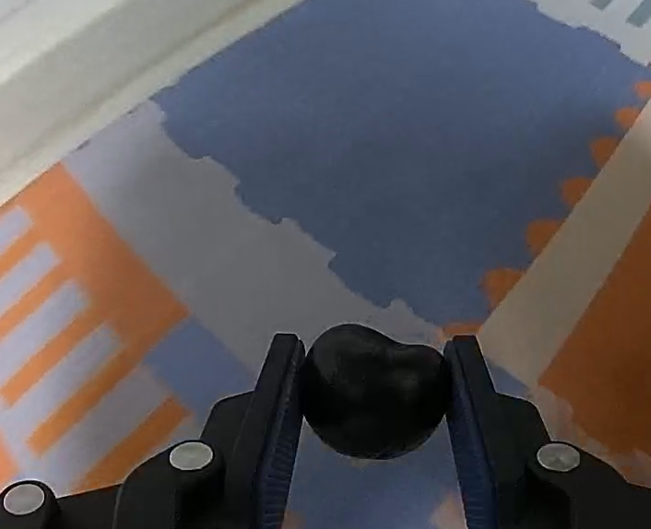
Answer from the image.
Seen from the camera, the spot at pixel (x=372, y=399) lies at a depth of 11 centimetres.
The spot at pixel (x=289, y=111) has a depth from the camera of 24 centimetres.
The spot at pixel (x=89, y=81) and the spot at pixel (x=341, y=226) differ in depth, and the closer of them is the spot at pixel (x=341, y=226).
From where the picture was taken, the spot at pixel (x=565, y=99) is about 23 centimetres away.
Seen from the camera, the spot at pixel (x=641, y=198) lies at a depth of 20 centimetres.
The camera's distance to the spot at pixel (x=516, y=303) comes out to 19 centimetres.
